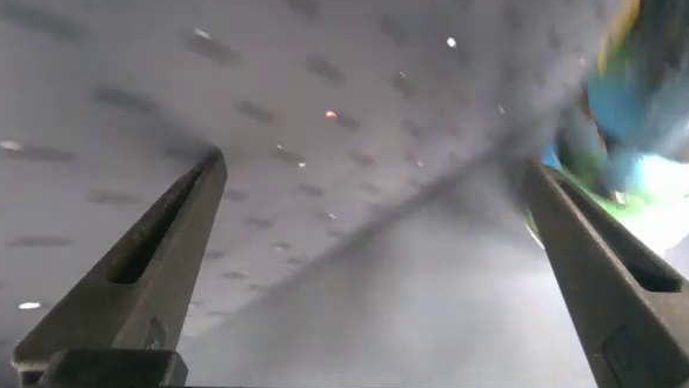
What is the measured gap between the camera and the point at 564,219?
0.10 m

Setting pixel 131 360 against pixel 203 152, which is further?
pixel 203 152

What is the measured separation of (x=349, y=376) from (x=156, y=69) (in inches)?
6.19

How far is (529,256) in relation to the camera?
19.7 centimetres

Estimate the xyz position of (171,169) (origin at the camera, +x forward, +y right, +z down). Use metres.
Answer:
(0.115, -0.052, -0.007)

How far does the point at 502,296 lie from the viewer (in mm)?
190

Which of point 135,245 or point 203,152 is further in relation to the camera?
point 203,152

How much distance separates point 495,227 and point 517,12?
0.347 ft

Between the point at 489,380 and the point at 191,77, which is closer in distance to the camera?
the point at 191,77

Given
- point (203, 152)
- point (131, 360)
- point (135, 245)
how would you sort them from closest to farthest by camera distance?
point (131, 360) → point (135, 245) → point (203, 152)

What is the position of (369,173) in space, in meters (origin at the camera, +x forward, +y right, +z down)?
(0.173, 0.011, -0.009)

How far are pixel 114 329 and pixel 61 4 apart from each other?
0.205ft

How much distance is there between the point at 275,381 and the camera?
7.37 inches

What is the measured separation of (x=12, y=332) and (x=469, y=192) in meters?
0.21

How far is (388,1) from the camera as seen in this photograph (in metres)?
0.11

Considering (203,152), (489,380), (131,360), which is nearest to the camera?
(131,360)

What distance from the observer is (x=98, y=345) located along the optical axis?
67 mm

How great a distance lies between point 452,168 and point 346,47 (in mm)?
116

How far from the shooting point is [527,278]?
192 millimetres

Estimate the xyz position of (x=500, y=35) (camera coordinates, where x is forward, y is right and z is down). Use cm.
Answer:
(15.2, 6.2, -6.3)

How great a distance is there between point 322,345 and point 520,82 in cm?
16.2

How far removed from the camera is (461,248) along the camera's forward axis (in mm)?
202

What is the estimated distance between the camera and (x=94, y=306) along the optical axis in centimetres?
7.3
